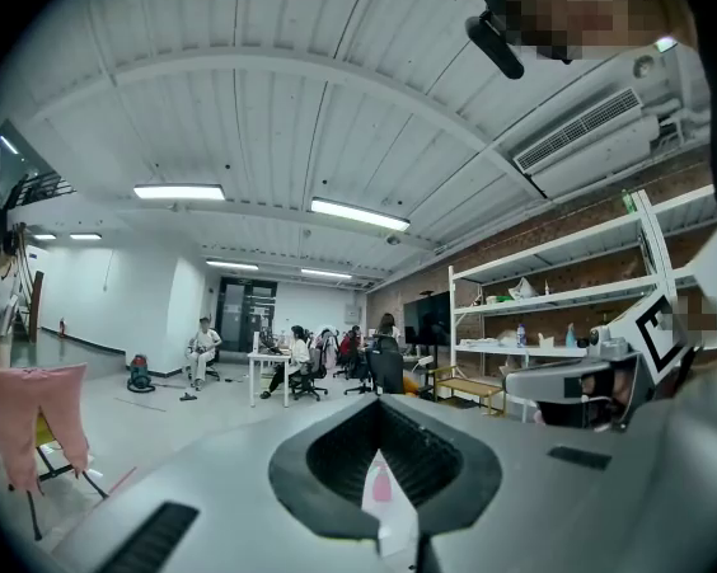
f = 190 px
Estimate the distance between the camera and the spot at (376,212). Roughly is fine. 2.2 m
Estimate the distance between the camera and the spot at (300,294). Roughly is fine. 5.5 m
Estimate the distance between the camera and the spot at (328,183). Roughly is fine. 2.2 m
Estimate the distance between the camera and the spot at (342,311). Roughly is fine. 5.7 m
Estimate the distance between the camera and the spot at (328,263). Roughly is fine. 4.8 m
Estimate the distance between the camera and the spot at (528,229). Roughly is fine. 1.8 m
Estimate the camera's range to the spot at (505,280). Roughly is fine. 2.0 m
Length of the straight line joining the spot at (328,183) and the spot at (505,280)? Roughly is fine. 2.5 m
